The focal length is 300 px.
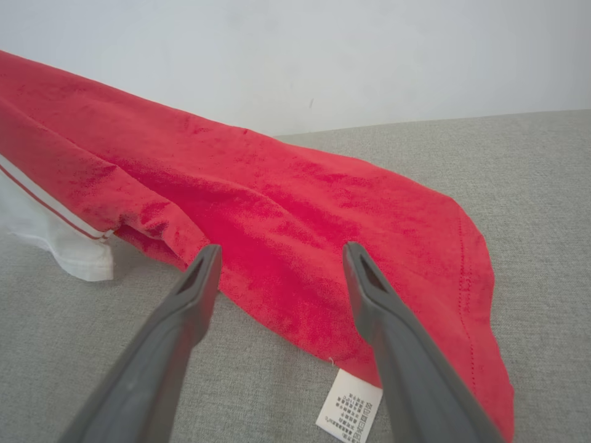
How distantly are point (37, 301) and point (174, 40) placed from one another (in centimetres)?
53.9

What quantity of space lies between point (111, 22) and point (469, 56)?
2.180ft

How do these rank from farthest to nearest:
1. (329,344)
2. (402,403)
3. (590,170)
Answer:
(590,170), (329,344), (402,403)

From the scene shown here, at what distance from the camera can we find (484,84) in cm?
52.9

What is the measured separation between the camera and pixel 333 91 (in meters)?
0.589

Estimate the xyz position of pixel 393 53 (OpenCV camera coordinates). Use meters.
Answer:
(0.168, -0.287, 0.534)

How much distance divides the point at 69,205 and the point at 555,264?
0.329 metres

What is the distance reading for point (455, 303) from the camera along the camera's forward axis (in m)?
0.176

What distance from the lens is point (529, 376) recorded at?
0.475 ft

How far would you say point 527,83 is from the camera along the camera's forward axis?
0.514m

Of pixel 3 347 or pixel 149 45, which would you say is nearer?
pixel 3 347

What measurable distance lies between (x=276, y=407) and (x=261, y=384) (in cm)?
1.6

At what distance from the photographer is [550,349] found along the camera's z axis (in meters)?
0.152

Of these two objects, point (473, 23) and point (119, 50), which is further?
point (119, 50)

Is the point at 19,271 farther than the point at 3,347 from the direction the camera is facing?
Yes

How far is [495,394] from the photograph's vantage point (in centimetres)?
13.8

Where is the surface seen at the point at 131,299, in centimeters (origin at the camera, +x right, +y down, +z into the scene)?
(-13.2, 6.2, 23.4)

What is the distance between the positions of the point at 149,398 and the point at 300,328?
0.135 metres

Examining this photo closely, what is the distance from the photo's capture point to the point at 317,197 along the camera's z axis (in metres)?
0.238

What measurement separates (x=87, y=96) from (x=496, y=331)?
31.7 cm

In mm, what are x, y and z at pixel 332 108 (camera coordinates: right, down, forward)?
(72, -221, 606)

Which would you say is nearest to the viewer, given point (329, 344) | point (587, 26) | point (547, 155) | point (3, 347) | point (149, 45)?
point (329, 344)

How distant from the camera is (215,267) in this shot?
4.02 inches
